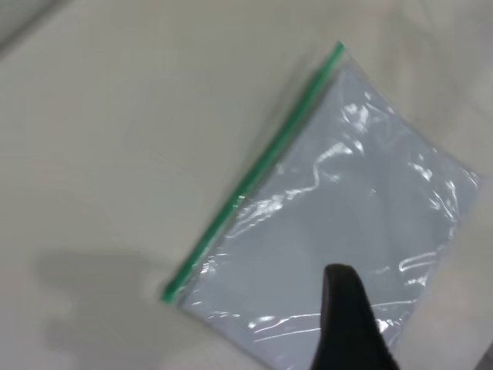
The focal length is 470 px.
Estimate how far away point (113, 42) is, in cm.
42.9
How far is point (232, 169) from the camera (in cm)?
49.0
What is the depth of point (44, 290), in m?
0.43
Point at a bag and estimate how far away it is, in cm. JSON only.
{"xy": [331, 216], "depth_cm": 50.9}
